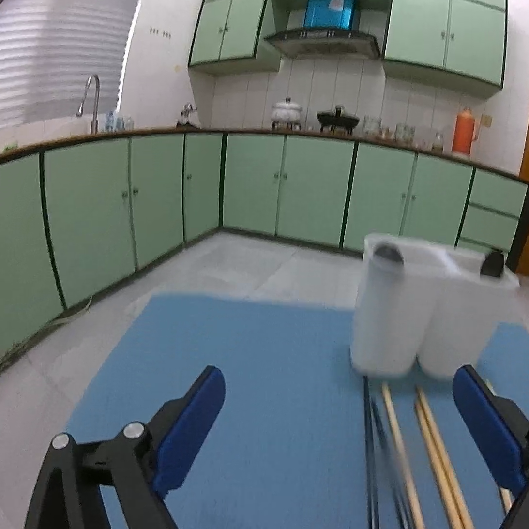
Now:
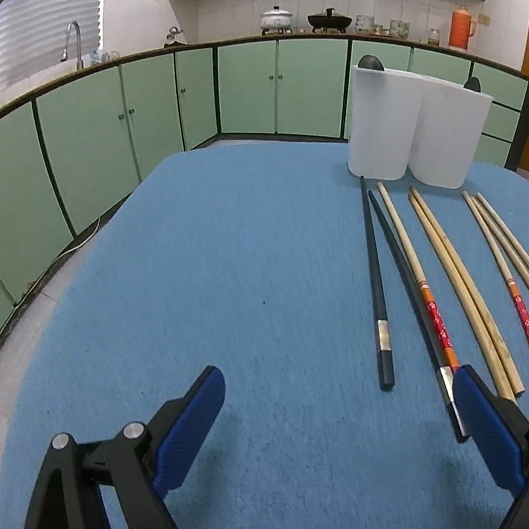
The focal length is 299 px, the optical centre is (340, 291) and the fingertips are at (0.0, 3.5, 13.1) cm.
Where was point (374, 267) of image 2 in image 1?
[373, 519]
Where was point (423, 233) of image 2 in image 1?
[425, 458]
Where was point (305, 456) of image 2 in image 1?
out of view
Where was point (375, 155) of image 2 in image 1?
[383, 352]
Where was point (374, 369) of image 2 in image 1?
out of view
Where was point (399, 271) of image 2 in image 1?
[398, 517]
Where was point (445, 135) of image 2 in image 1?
[458, 331]
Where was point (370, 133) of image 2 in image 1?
[379, 330]
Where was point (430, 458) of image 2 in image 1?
out of view
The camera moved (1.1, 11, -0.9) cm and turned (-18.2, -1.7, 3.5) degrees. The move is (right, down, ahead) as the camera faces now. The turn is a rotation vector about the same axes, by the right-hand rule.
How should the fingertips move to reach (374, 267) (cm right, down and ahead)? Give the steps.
In image 1: (373, 519)
Lens distortion: too large to triangulate
Depth ≈ 20.5 cm
Right of the camera = (x − centre x) × depth / focal length = (374 − 340) × 20.5 / 299 = 2.3 cm
Down from the camera = (y − centre y) × depth / focal length = (267 − 291) × 20.5 / 299 = -1.6 cm
Offset = (right, down, depth) − fingertips = (2.3, -1.6, 20.5) − (0.0, 3.5, 13.1) = (2.3, -5.1, 7.4) cm
Between the fingers? no
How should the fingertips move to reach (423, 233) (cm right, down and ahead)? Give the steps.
In image 1: (425, 458)
Lens distortion: too large to triangulate
Depth ≈ 24.4 cm
Right of the camera ≈ 7.1 cm
Down from the camera ≈ -4.9 cm
Offset = (right, down, depth) − fingertips = (7.1, -4.9, 24.4) − (0.0, 3.5, 13.1) = (7.1, -8.4, 11.3) cm
Between the fingers? no
